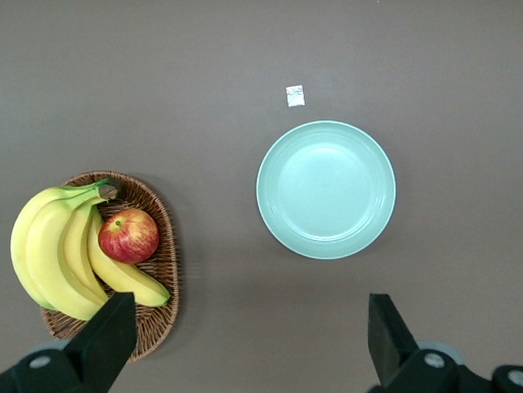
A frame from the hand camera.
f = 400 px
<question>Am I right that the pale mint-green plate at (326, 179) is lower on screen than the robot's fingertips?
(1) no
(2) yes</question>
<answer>1</answer>
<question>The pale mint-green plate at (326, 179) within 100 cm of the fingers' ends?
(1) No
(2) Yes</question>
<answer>2</answer>
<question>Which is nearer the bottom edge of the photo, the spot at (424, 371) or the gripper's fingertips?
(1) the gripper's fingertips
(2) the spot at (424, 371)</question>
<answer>2</answer>
